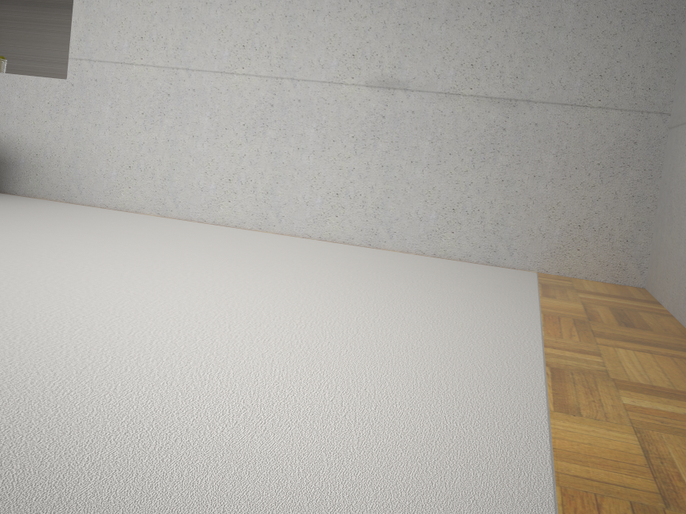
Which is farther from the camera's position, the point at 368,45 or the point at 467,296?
the point at 368,45

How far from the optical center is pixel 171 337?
7.78 ft

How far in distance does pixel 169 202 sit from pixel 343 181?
145 cm

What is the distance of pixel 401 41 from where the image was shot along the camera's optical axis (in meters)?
5.02

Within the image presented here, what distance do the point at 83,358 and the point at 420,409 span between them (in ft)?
3.19

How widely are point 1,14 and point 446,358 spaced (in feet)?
34.6

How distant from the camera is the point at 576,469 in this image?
1.68m

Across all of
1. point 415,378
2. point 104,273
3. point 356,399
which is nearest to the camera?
point 356,399

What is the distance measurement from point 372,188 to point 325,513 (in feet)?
13.1

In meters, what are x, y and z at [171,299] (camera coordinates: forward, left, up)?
(2.91, 0.70, -0.17)

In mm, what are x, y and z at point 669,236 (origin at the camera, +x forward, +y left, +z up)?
(4204, -1962, 125)

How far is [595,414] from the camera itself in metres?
2.08

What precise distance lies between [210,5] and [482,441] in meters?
4.53

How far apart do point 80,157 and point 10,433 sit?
4663mm

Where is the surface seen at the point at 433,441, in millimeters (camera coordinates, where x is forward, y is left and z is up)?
(1751, -221, -448)

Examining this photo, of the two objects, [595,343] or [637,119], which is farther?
[637,119]

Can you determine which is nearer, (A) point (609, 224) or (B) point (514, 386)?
(B) point (514, 386)

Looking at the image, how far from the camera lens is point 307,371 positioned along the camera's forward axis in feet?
7.13

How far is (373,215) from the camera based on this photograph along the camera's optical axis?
5224mm

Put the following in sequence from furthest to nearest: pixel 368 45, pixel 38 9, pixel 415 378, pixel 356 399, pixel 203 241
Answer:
pixel 38 9
pixel 368 45
pixel 203 241
pixel 415 378
pixel 356 399

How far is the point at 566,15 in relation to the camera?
4716 mm

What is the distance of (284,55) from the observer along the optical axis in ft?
17.3

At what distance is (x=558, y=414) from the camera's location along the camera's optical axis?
2.05 meters
